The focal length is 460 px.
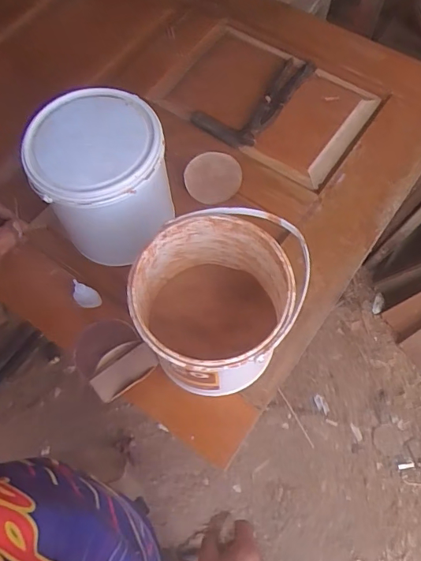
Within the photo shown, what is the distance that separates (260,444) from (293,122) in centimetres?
96.3

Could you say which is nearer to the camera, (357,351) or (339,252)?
(339,252)

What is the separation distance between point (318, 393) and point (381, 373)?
8.83 inches

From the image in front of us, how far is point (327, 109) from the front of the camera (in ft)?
2.754

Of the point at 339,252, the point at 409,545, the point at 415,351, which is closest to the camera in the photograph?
the point at 339,252

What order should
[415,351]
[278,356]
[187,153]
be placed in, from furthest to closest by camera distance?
[415,351] > [187,153] > [278,356]

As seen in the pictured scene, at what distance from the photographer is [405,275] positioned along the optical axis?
1.424 metres

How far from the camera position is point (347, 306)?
158.3 centimetres

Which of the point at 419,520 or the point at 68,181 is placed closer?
the point at 68,181

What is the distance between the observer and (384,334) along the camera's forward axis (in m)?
1.524

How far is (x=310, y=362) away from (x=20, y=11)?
1.214 m

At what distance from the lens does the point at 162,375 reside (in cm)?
64.8

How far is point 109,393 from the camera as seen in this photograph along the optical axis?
2.051ft

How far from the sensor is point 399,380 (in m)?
1.477

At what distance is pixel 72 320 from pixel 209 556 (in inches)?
15.53

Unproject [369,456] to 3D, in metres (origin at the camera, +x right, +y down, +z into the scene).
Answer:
(0.474, 0.525, 1.380)

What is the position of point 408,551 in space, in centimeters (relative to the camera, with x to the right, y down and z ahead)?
(55.6, 75.8, 129.7)

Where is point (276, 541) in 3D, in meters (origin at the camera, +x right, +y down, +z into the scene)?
(0.183, 0.727, 1.291)

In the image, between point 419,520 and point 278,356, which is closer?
point 278,356

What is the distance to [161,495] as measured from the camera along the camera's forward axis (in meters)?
1.328

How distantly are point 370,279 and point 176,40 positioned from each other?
100.7 cm

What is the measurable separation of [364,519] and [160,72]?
1.285 metres

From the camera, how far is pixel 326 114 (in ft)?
2.746
